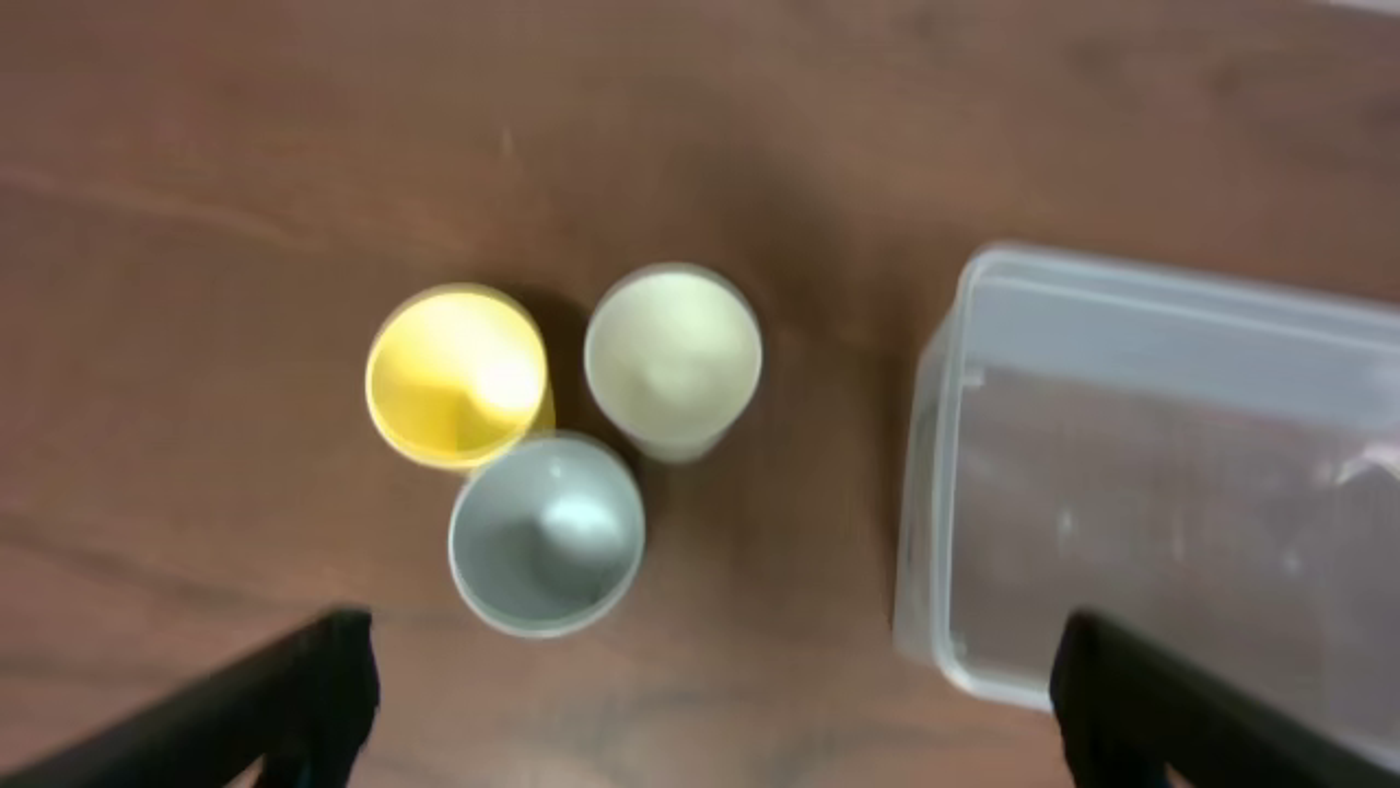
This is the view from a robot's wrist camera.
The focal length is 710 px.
[request] Work out how far the white cup seen at column 672, row 346 is from the yellow cup seen at column 460, row 401.
[reply] 129 mm
[request] Which sits further from the lens, the yellow cup seen at column 460, row 401 or the white cup seen at column 672, row 346?
[reply] the yellow cup
[request] How broad is the white cup seen at column 672, row 346?
[reply] 79 mm
